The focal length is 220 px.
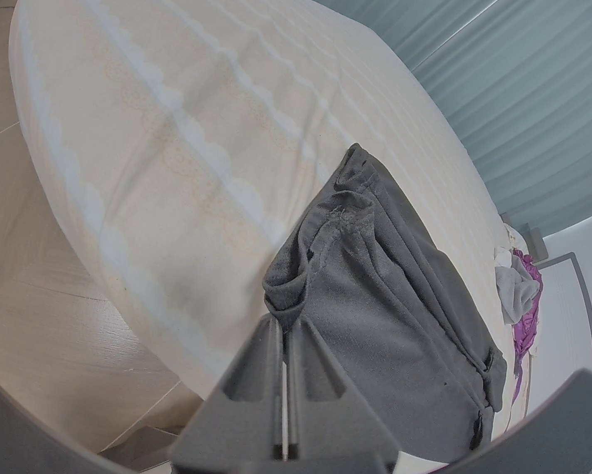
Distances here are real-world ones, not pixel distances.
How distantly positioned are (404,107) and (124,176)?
0.551m

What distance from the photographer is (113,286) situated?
93 millimetres

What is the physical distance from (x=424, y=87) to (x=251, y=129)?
1628mm

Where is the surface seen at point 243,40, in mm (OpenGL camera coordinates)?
(-54, 206, -169)

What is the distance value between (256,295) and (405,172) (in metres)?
0.269

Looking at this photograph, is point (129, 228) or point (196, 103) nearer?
point (129, 228)

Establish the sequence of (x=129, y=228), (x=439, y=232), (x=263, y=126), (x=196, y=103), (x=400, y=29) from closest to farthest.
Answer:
(x=129, y=228) → (x=196, y=103) → (x=263, y=126) → (x=439, y=232) → (x=400, y=29)

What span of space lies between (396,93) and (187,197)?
56.8 cm

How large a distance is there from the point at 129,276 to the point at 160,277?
16 mm

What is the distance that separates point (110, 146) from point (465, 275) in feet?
1.547

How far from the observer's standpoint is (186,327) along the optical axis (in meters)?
0.097

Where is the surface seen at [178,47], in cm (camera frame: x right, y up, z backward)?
(-9.7, 15.3, -12.1)

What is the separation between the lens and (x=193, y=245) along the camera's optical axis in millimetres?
105

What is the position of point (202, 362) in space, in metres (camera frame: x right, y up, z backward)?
(-0.047, -0.066, -0.100)

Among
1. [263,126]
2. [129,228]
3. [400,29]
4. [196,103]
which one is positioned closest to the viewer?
[129,228]

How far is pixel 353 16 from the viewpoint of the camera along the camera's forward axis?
1036 millimetres

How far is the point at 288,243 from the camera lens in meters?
0.133

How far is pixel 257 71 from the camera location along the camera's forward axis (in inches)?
6.51

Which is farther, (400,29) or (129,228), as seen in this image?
(400,29)

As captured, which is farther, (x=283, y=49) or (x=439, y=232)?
(x=439, y=232)

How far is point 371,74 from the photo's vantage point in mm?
375

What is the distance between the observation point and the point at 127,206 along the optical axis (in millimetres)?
90

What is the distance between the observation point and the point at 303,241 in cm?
13.5
